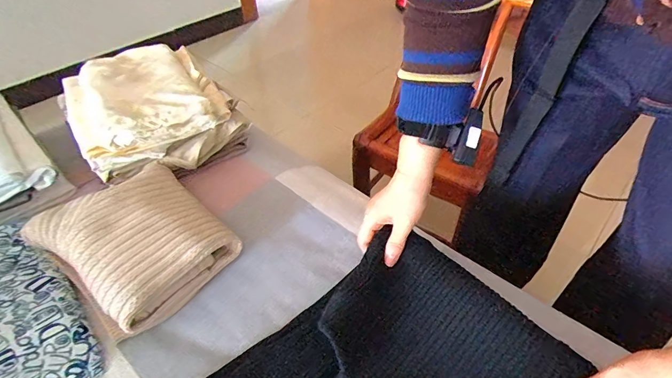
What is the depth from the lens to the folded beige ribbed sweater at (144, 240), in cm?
50.2
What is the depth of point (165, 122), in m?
0.606
